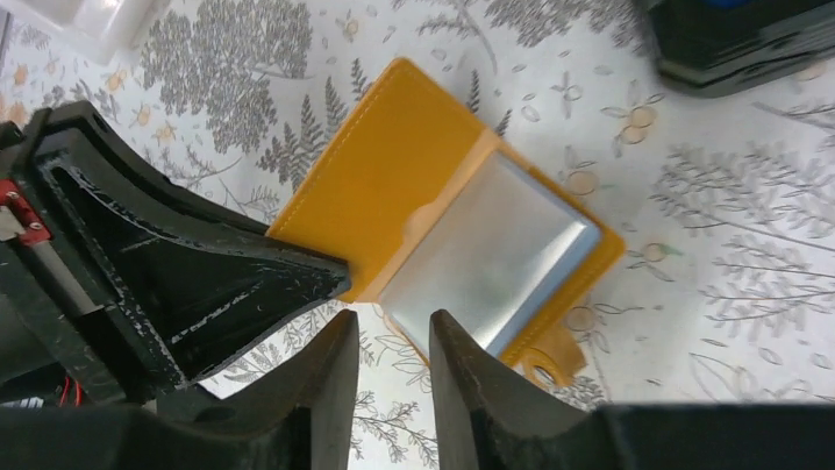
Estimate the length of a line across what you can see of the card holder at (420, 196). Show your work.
Real size: about 13.7 cm
Edge pixels: (330, 143), (578, 349)
Apparent size = sqrt((578 - 330)^2 + (349 - 143)^2) = 322 px
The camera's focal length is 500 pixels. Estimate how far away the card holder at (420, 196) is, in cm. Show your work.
Depth = focal length * real size / apparent size = 500 * 13.7 / 322 = 21.3 cm
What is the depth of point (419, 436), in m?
0.259
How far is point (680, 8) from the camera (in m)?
0.162
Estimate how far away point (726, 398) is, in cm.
19.9
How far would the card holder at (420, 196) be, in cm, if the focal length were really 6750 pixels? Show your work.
Depth = focal length * real size / apparent size = 6750 * 13.7 / 322 = 287.2 cm
